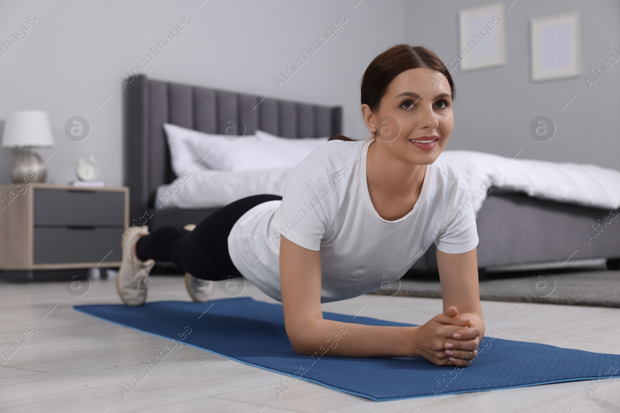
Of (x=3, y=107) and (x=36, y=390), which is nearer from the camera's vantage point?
(x=36, y=390)

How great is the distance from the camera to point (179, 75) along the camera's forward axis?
4523 millimetres

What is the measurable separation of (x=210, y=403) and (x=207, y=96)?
3.79 m

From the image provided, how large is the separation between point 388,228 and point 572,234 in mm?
2570

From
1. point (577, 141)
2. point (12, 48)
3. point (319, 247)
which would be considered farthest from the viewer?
point (577, 141)

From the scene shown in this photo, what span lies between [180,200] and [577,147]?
11.2 feet

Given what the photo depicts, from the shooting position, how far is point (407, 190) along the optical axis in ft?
4.31

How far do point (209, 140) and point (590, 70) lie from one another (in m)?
3.31

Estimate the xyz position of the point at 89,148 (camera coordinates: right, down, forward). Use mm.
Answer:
(-1547, -405, 4141)

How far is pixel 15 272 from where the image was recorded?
12.2 ft

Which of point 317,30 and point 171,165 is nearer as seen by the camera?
point 171,165

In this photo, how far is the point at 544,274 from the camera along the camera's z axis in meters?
3.56

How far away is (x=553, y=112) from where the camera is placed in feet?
17.2

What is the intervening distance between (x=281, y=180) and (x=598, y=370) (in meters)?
2.32

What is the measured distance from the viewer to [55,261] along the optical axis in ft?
11.6

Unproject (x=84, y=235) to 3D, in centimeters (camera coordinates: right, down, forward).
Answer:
(-140, 18, 367)

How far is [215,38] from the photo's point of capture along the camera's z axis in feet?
15.6

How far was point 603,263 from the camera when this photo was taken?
489 centimetres

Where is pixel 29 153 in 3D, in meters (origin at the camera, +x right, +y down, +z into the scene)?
(-1.75, -0.33, 3.68)

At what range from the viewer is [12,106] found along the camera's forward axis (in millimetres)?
3797

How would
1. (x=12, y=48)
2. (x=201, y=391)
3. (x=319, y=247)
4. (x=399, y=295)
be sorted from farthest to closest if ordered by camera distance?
(x=12, y=48) → (x=399, y=295) → (x=319, y=247) → (x=201, y=391)

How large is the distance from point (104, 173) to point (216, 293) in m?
1.80

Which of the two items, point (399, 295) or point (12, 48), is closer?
point (399, 295)
